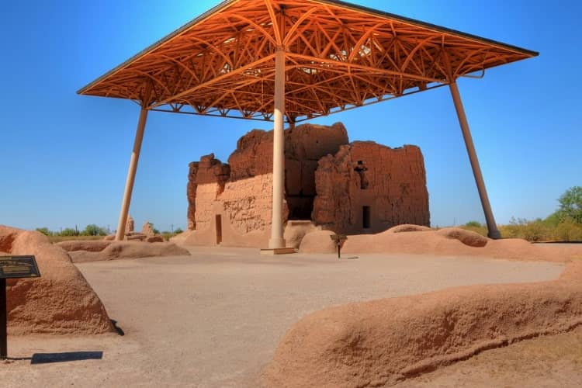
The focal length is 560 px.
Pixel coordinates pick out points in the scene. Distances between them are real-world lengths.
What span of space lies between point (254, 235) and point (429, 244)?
986 cm

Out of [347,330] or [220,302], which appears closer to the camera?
[347,330]

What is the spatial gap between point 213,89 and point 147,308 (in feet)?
70.9

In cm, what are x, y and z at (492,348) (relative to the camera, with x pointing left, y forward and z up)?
(-191, 528, -146)

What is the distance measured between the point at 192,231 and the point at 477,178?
15.3 m

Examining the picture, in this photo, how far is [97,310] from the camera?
6.27 meters

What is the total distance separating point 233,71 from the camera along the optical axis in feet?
72.7

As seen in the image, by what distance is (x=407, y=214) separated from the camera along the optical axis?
24812 mm

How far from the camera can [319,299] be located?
26.9ft

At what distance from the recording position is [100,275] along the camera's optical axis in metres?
12.4

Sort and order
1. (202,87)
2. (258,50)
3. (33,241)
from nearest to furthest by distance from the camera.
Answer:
(33,241) → (258,50) → (202,87)

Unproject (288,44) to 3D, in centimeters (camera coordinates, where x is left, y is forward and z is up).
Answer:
(10, 2002, 538)

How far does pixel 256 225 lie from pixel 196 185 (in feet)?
28.7

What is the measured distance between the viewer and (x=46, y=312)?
6.07 metres

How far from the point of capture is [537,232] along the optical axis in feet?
91.2

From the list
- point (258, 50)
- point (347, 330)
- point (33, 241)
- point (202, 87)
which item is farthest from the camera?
point (202, 87)

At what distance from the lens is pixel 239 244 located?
83.2 feet

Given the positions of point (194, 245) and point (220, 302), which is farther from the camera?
point (194, 245)

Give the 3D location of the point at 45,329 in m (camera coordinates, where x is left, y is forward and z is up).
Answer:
(2.65, 5.99, -1.46)

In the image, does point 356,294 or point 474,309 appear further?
point 356,294

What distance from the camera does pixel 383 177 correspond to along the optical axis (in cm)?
2381

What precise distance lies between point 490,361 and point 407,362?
0.96 m

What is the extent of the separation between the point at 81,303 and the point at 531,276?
8252 millimetres
